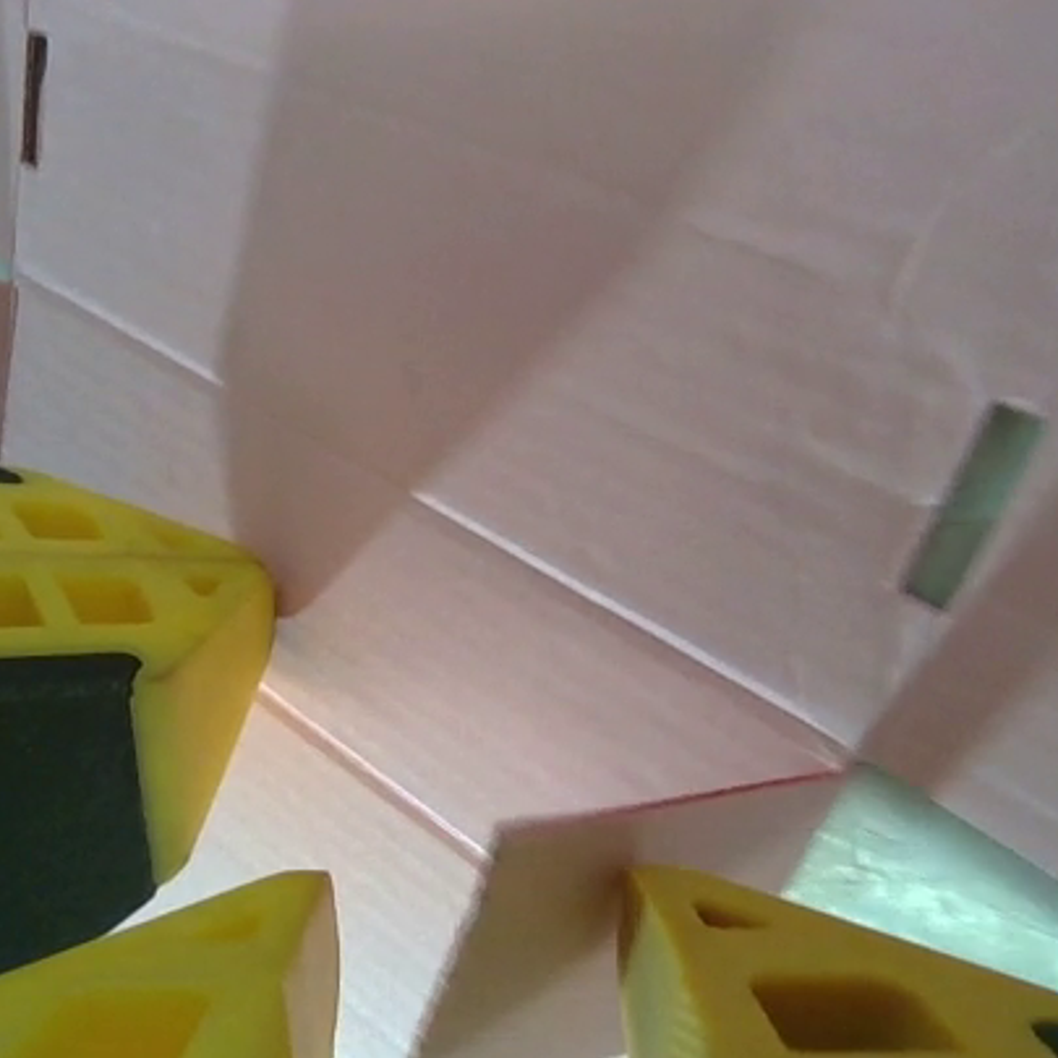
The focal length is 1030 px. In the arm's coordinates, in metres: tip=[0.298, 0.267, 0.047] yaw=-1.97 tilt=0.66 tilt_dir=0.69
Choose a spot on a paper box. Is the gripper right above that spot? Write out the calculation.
Paper box: pixel (565, 275)
Going straight down, the gripper lands at: (474, 926)
Offset right in the picture ≈ -0.008 m (measured in the arm's xy plane; from this camera angle, the point appears right of the landing spot)
Offset up in the picture ≈ 0.061 m
Picture right, in the arm's axes = (cos(yaw), sin(yaw)) = (cos(-1.97), sin(-1.97)) = (-0.389, -0.921)
Picture up, in the arm's axes = (-sin(yaw), cos(yaw)) = (0.921, -0.389)
Move = offset right · picture right + offset up · picture up = -0.008 · (-0.389, -0.921) + 0.061 · (0.921, -0.389) = (0.059, -0.016) m
New position = tip + move = (0.298, 0.267) + (0.059, -0.016) = (0.357, 0.251) m
Distance to move = √(0.059² + (-0.016)²) = 0.061 m
Lined up (within 0.02 m)? 0.061 ≥ 0.02, so no
